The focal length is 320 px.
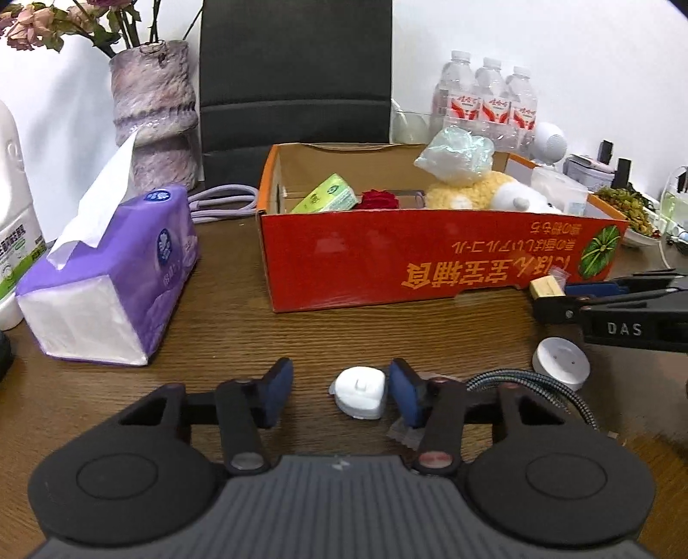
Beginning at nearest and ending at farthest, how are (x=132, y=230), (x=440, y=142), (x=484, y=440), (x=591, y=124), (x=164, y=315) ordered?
(x=484, y=440)
(x=132, y=230)
(x=164, y=315)
(x=440, y=142)
(x=591, y=124)

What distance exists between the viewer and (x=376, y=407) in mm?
138

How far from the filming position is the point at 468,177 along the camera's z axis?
265 millimetres

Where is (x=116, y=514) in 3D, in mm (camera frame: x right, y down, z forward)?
(-39, 39, 35)

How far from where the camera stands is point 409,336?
0.650ft

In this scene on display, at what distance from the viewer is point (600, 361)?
0.17 metres

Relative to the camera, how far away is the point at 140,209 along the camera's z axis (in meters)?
0.18

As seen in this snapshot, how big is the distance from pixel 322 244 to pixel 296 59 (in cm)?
30.9

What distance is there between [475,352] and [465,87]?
44.8cm

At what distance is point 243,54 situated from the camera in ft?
1.03

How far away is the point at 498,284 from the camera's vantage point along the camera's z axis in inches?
8.95

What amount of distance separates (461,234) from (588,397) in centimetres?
13.5

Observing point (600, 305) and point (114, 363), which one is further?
point (114, 363)

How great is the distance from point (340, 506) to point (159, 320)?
7.05 inches

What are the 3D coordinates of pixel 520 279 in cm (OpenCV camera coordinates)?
(14.0, -0.8, 22.7)

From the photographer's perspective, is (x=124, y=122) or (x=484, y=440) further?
(x=124, y=122)

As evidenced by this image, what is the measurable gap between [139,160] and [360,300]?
0.40m

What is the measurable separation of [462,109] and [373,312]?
16.27 inches

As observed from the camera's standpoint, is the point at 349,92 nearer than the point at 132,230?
No

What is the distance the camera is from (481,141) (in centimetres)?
25.8

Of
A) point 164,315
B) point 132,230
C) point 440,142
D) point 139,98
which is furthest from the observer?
point 139,98

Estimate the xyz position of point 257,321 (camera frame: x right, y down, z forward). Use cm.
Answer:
(-5.6, 2.2, 20.7)

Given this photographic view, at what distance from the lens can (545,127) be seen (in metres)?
0.46
